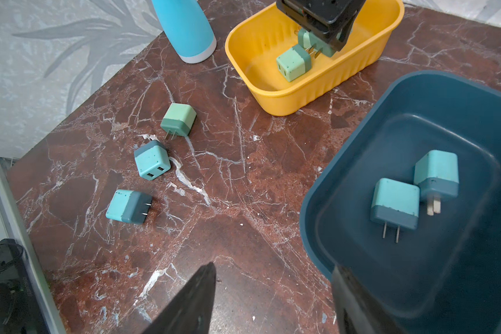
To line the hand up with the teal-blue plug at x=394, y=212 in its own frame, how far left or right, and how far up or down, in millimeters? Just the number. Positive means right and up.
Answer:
(129, -51)
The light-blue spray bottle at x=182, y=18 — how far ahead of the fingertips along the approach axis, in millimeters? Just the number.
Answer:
338
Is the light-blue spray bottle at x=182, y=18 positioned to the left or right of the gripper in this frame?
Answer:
left
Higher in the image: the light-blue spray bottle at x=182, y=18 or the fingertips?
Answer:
the light-blue spray bottle at x=182, y=18
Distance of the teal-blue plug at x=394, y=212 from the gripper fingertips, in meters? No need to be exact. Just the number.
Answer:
0.17
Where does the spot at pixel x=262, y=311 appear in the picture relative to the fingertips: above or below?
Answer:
below
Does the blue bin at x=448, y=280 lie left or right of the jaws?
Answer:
right
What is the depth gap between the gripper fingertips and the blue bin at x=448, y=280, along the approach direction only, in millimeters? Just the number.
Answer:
67
